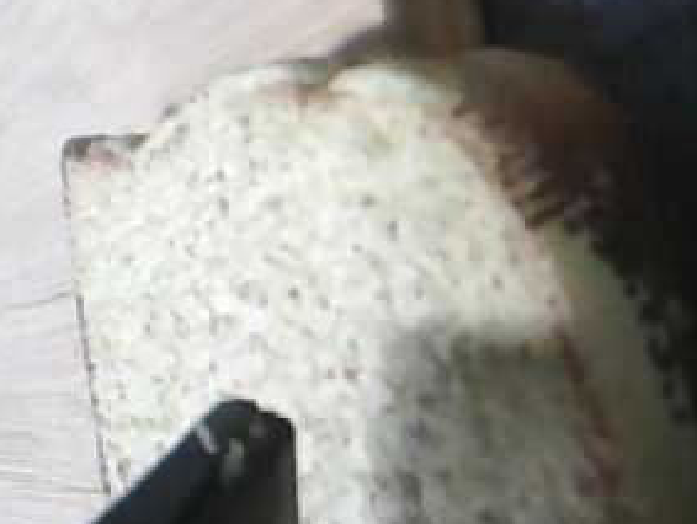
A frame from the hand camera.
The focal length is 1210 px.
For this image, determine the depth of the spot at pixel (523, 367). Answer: Roughly 0.113 metres.
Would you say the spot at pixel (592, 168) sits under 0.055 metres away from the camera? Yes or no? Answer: No.
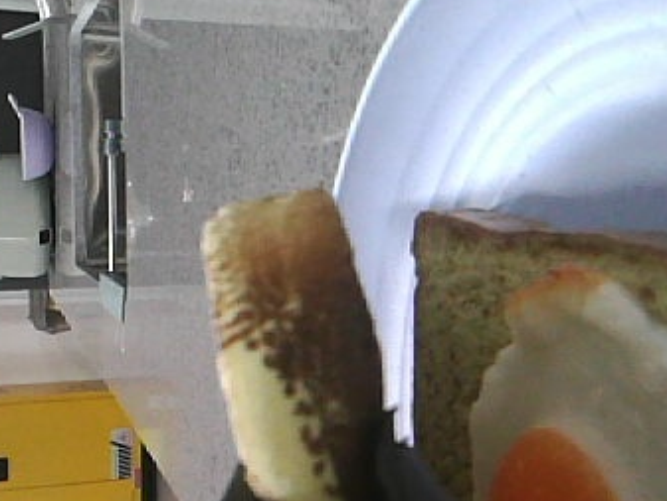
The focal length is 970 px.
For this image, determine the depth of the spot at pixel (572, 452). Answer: Roughly 0.142 metres.
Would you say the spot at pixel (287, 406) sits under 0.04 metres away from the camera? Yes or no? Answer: No.
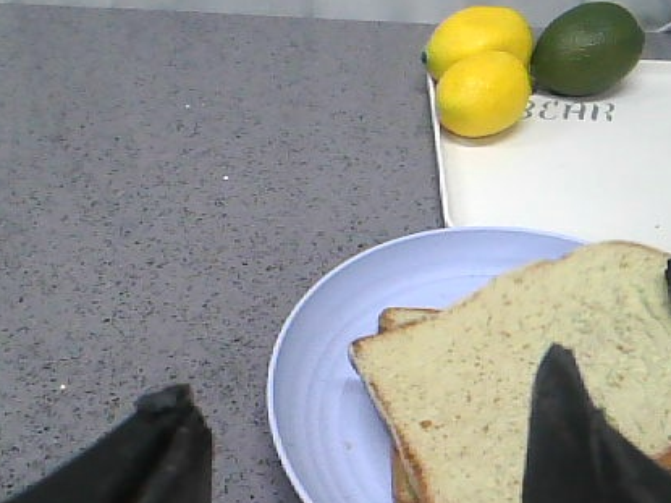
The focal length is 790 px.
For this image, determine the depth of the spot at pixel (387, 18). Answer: Roughly 0.734 metres.
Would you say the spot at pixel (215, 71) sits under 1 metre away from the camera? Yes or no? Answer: Yes.
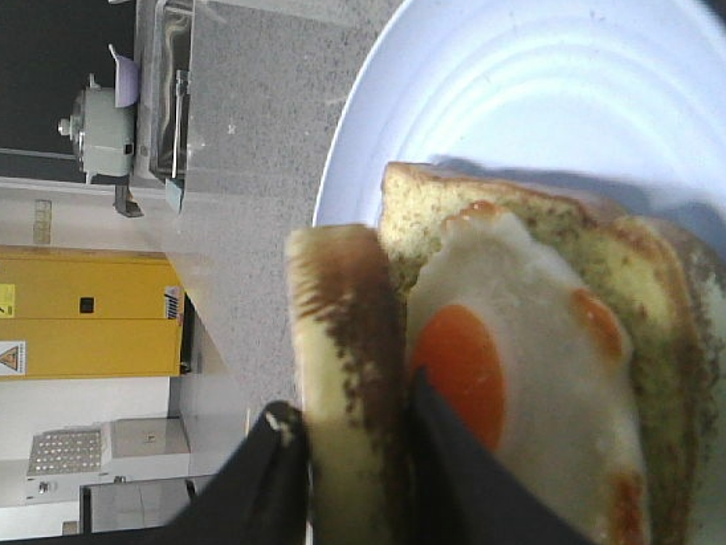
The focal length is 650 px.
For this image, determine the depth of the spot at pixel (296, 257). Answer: Roughly 0.113 metres.
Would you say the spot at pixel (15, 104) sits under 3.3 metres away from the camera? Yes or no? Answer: Yes.
